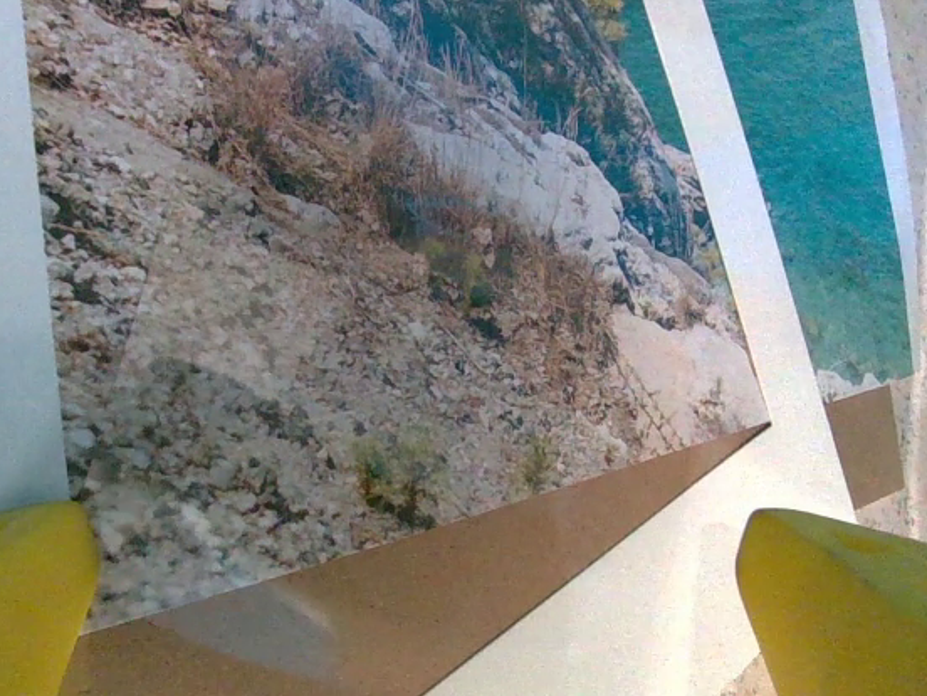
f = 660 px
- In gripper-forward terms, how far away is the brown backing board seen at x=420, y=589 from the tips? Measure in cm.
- 1.7 cm
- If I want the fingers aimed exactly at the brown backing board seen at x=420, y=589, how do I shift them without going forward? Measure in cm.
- 0.2 cm right, 3.0 cm down
